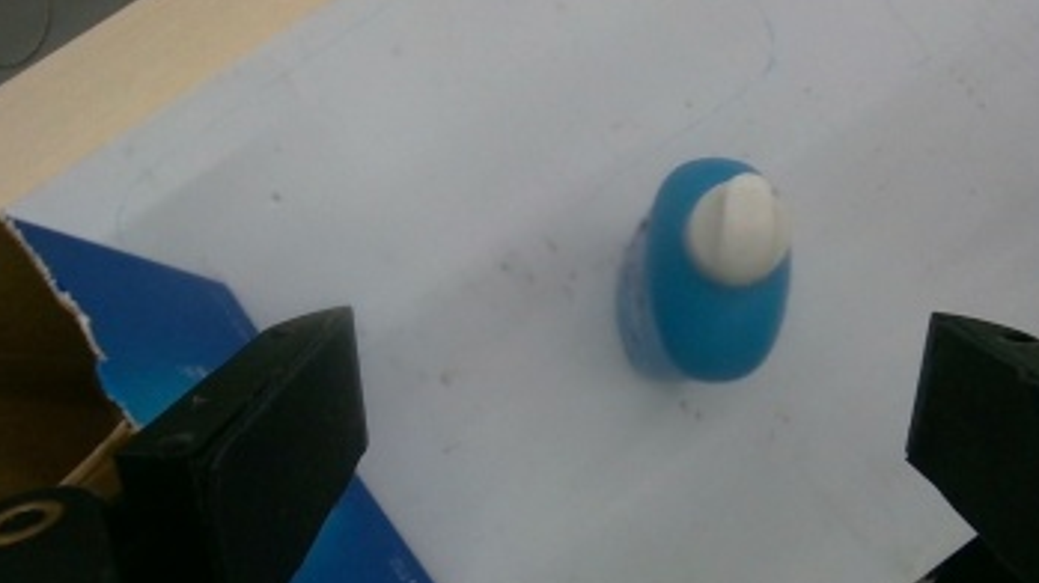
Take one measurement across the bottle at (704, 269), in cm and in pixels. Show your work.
True size ≈ 8.1 cm
Edge pixels: (697, 379), (712, 159)
Apparent size = √((712 - 697)² + (379 - 159)²) = 221 px
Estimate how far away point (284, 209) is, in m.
0.402
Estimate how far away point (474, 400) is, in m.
0.390
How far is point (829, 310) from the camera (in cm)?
39.7
